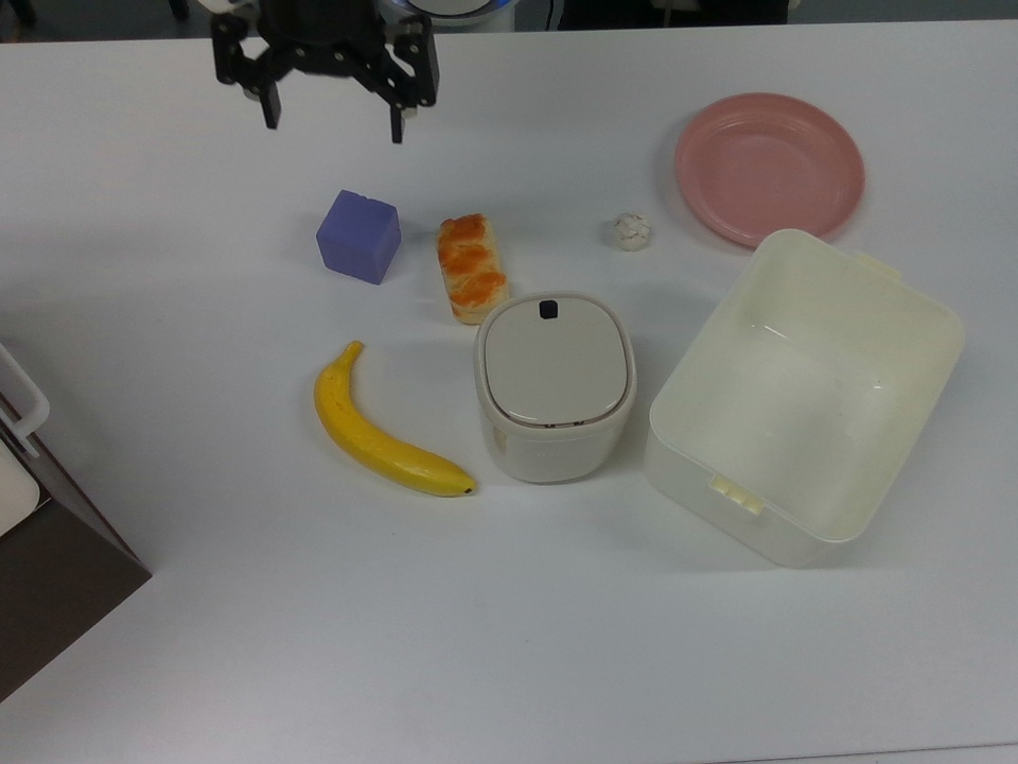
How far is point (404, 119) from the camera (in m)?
0.687
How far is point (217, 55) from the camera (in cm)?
63.9
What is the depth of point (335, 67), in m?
0.641
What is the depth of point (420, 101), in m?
0.659
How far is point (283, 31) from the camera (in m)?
0.585
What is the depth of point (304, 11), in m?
0.568
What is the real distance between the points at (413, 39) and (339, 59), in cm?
5.1
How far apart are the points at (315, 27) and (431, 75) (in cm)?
10.7
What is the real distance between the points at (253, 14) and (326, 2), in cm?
8.0
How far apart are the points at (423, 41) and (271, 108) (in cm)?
13.8
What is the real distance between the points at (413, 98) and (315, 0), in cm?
11.8
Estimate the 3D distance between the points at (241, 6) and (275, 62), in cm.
3.9
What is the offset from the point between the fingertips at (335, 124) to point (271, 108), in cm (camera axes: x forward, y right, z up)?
-1.8, -4.3, 0.7
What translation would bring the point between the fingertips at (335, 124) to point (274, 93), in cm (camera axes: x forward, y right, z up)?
-1.8, -4.1, 1.8
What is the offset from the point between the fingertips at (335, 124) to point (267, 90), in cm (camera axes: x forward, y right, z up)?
-3.6, -4.1, 1.4
